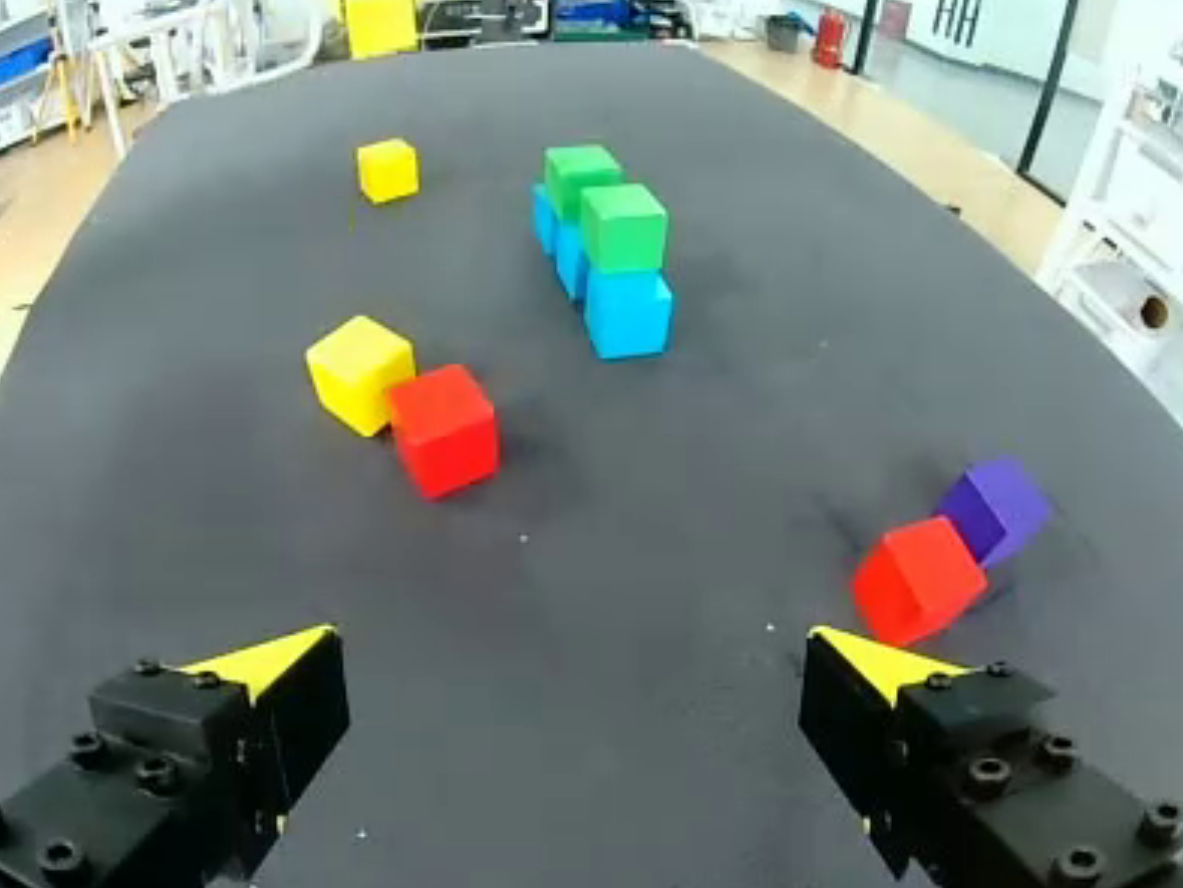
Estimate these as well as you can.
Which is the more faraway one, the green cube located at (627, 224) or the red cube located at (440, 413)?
The green cube is farther.
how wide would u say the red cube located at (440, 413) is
Around 34 mm, I'd say.
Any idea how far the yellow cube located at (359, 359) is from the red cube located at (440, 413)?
The distance is about 44 mm.
